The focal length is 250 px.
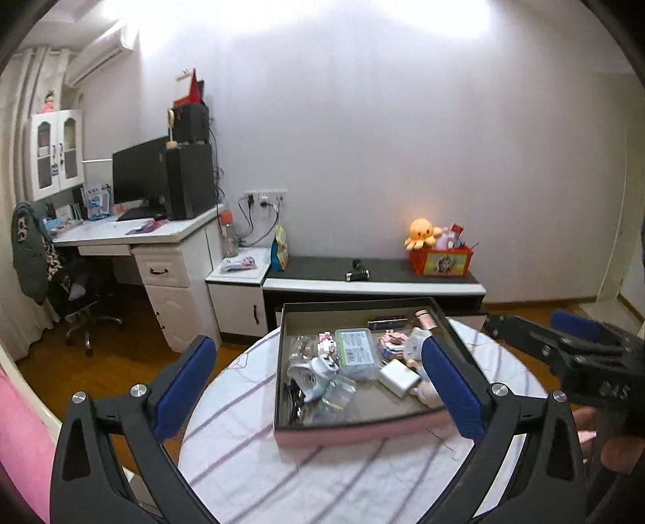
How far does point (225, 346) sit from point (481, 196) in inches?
70.59

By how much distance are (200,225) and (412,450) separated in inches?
46.53

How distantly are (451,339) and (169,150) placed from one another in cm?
126.6

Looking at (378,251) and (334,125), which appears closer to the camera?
(334,125)

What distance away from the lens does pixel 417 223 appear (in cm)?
124.4

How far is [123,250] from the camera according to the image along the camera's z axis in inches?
37.06

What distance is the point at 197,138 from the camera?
102.9cm

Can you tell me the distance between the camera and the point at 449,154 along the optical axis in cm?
116.9

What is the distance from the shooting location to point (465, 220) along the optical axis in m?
1.32

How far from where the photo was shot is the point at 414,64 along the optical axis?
962 mm

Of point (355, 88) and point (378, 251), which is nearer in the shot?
point (355, 88)

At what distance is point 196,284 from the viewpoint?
3.534ft

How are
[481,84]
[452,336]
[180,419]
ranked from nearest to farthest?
[180,419] → [452,336] → [481,84]

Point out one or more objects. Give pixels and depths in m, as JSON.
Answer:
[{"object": "round table", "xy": [323, 476], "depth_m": 0.205}]

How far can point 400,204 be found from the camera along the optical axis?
1321mm

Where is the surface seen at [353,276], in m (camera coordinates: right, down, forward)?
(0.183, 0.057, 1.214)

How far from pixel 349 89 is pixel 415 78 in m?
0.39

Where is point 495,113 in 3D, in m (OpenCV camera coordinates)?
(1.094, -0.925, 1.007)
